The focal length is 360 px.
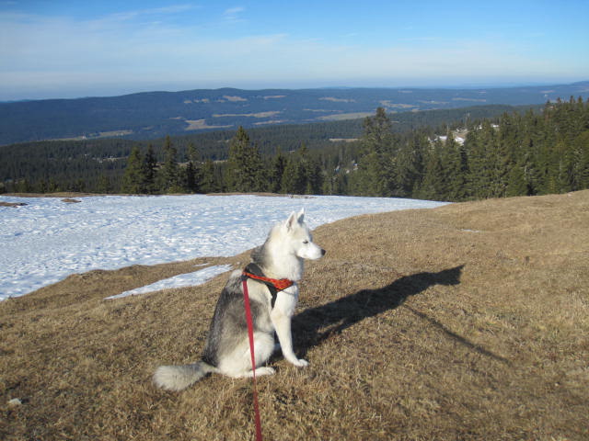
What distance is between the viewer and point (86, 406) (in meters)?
5.05

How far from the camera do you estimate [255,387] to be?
4.56 m

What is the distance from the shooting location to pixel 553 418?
4.60 m

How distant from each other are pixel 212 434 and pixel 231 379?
926mm

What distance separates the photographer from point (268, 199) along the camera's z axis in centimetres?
3956

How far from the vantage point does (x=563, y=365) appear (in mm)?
6047

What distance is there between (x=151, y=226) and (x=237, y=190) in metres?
41.8

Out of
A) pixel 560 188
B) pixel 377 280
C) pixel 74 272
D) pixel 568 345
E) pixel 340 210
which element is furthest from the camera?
pixel 560 188

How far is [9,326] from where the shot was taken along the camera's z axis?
31.4 ft

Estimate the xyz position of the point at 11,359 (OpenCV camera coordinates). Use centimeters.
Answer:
(-534, 263, 675)

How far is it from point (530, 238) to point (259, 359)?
13752 millimetres

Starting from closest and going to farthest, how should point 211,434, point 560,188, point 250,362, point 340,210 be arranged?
point 211,434 < point 250,362 < point 340,210 < point 560,188

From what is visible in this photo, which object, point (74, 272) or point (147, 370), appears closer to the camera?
point (147, 370)

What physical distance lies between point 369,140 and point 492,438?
239ft

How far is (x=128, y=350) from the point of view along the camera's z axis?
6.82m

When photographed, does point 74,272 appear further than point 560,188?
No

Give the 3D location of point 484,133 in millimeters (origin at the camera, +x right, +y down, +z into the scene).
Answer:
(39006, -17850, 73312)

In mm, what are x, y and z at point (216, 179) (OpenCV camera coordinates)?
(-17091, -9000, 78500)

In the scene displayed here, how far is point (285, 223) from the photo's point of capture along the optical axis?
5.18m

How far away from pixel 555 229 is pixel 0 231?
1304 inches

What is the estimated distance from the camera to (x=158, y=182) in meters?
66.8

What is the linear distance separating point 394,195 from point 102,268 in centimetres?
6826
